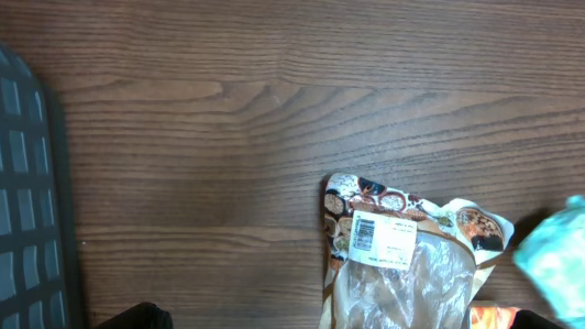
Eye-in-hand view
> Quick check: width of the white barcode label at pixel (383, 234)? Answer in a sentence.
The span of the white barcode label at pixel (383, 234) from edge to edge is 4.8 centimetres.
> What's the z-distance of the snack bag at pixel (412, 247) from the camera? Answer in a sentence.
The camera depth at the snack bag at pixel (412, 247) is 27.1 centimetres.
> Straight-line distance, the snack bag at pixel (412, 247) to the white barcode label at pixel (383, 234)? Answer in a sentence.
Going straight from the snack bag at pixel (412, 247) to the white barcode label at pixel (383, 234) covers 2.4 centimetres.
